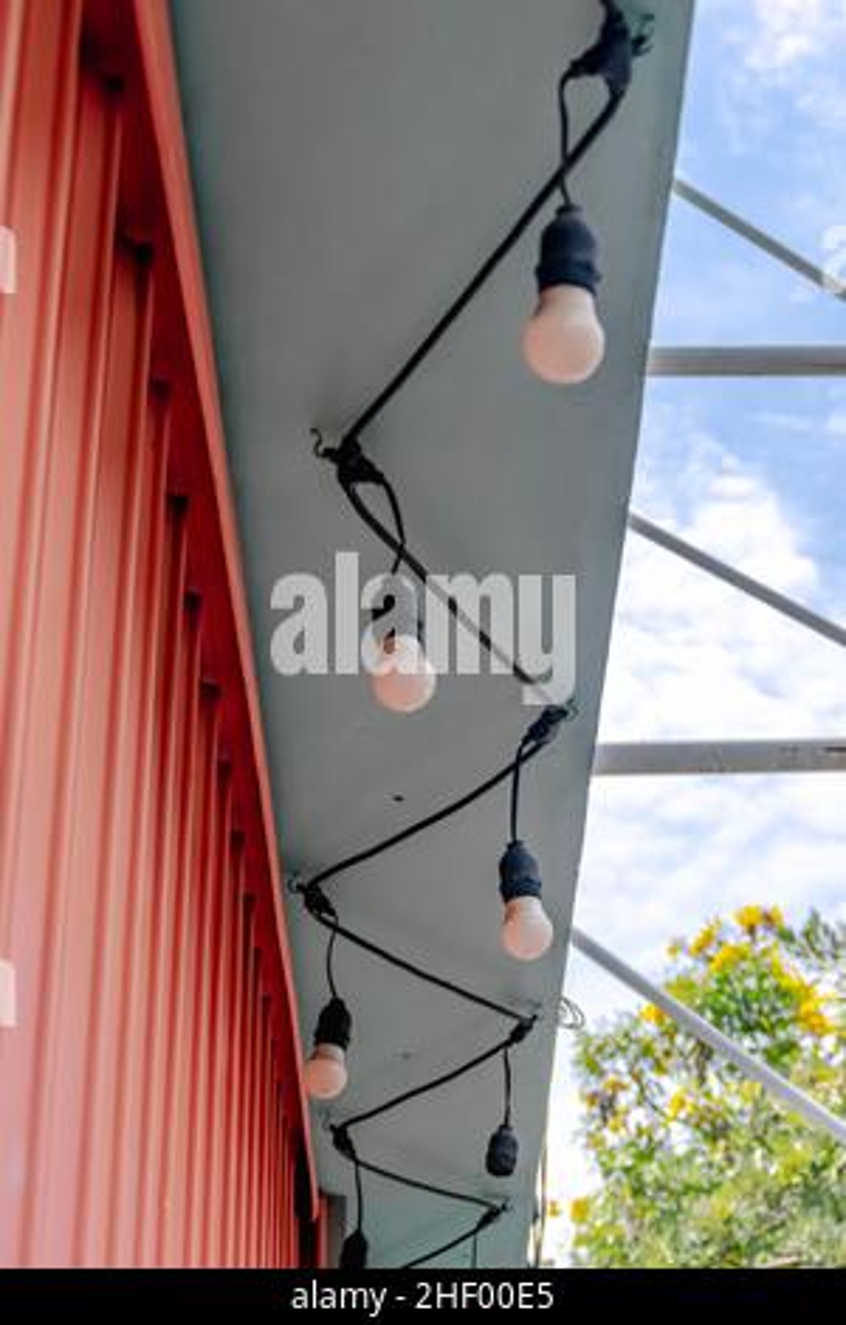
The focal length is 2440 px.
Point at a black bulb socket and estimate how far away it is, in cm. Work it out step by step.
Location: (568, 252)
Edges: (568, 204), (571, 283)
Span in the image = √((571 − 568)² + (283 − 204)²) = 79 px
Real span ≈ 5.0 cm
Depth = focal length × real span ÷ span in the image = 2440 × 5.0 ÷ 79 = 154.4 cm
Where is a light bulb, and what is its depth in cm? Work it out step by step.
Location: (565, 303)
Edges: (562, 384), (571, 204)
Span in the image = √((571 − 562)² + (384 − 204)²) = 180 px
Real span ≈ 11.4 cm
Depth = focal length × real span ÷ span in the image = 2440 × 11.4 ÷ 180 = 154.5 cm
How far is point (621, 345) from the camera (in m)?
2.009
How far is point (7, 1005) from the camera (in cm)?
147.5
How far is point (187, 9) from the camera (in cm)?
174.5
